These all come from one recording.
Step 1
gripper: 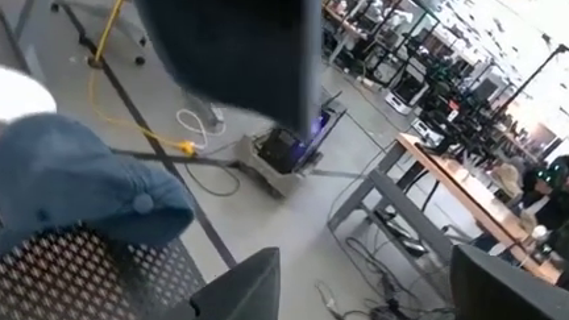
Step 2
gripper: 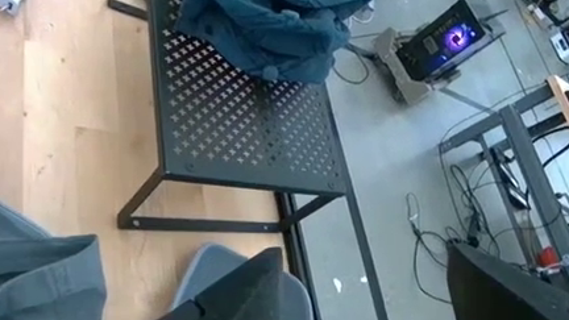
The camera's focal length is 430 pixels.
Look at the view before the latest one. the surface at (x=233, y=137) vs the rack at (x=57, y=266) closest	the rack at (x=57, y=266)
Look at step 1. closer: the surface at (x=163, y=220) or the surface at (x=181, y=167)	the surface at (x=163, y=220)
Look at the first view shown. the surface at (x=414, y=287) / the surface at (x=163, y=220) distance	9 feet
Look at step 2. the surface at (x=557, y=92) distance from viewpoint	7 feet
